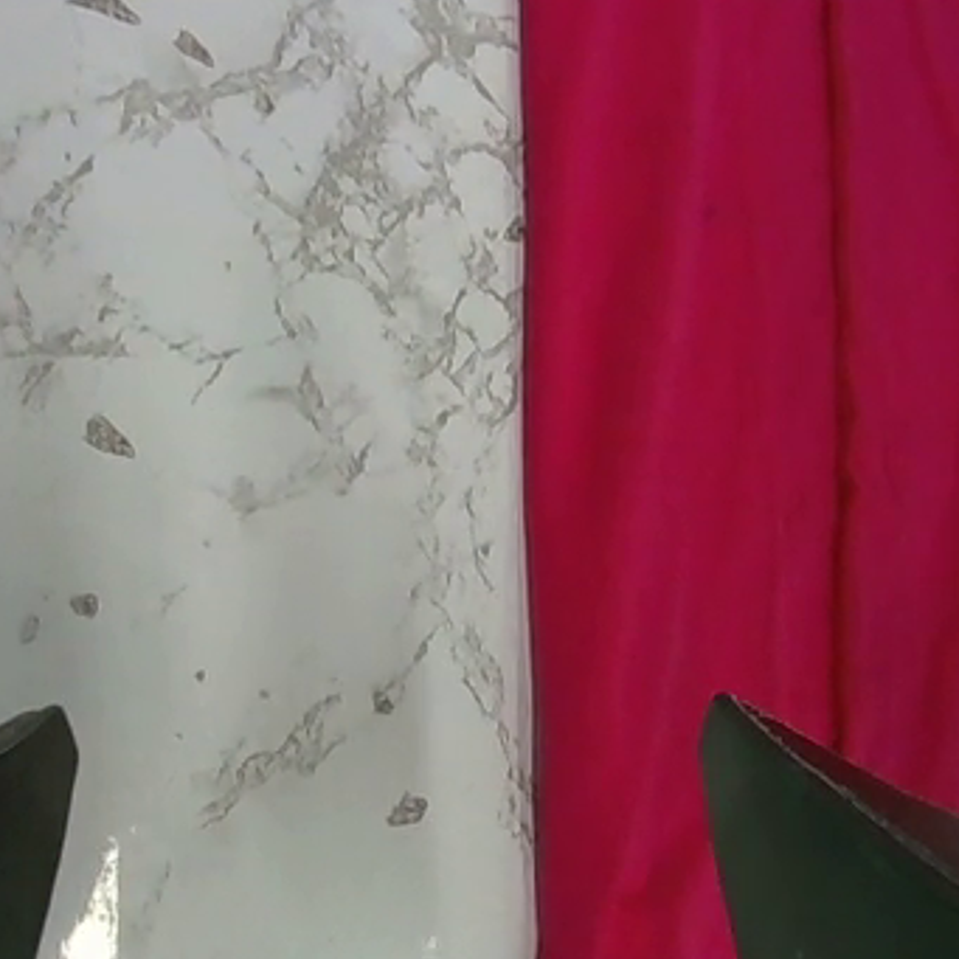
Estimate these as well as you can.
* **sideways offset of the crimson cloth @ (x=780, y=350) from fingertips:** Right by 0.12 m.
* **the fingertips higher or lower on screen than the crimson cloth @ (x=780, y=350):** Lower.
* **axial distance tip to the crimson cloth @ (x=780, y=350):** 0.18 m.
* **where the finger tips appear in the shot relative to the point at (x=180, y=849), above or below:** Above.
